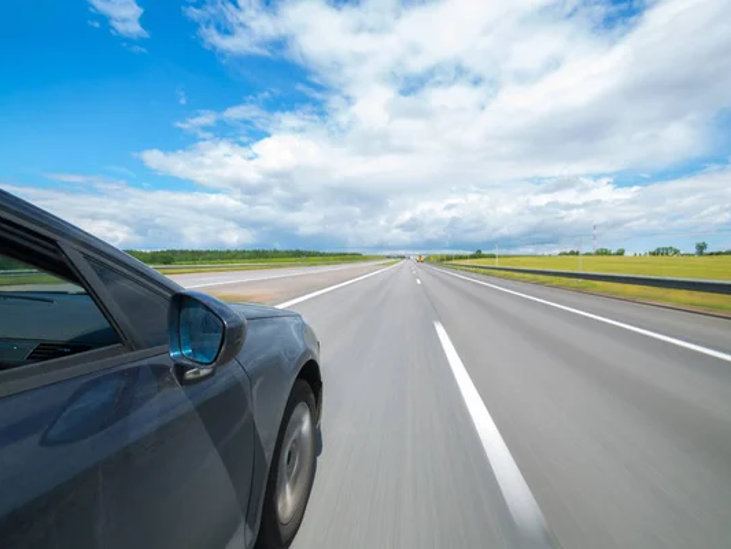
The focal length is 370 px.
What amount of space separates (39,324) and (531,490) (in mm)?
2865

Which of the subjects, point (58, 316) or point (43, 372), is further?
point (58, 316)

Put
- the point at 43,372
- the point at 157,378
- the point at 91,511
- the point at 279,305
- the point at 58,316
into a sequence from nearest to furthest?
the point at 91,511 → the point at 43,372 → the point at 157,378 → the point at 58,316 → the point at 279,305

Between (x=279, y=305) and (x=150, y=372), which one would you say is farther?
(x=279, y=305)

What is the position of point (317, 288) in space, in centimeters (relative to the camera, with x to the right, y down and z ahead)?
(-216, 66, 1653)

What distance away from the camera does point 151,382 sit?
1275mm

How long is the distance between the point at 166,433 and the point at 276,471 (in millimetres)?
840

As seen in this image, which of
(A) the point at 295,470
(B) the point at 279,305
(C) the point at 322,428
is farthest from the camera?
(B) the point at 279,305

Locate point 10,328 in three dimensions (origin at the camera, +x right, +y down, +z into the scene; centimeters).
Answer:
(-156, 24, 161)

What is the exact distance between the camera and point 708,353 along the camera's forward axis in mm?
5514

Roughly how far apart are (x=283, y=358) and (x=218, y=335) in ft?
2.24

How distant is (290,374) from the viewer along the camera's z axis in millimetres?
2069

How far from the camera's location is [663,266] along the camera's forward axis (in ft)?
106

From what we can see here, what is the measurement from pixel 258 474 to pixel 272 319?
0.99m

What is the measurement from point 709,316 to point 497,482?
10490 mm

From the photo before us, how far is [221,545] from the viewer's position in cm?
130

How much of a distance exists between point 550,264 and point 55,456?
5612 centimetres

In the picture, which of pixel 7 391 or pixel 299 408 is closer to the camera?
pixel 7 391

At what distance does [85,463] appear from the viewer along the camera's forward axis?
0.93 metres

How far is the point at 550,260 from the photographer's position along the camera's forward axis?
6532 centimetres

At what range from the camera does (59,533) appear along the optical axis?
84cm

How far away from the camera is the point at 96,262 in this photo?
51.4 inches

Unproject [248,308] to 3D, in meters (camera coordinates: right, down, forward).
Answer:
(-0.85, 0.25, 2.67)
